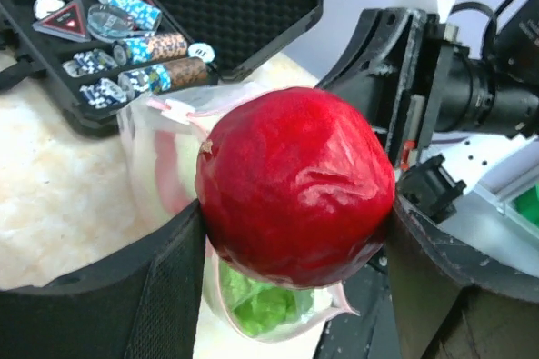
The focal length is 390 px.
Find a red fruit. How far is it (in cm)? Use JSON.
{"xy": [294, 180], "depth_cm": 11.3}
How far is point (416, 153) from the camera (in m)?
0.254
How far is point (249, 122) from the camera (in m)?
0.121
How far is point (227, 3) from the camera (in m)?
0.644
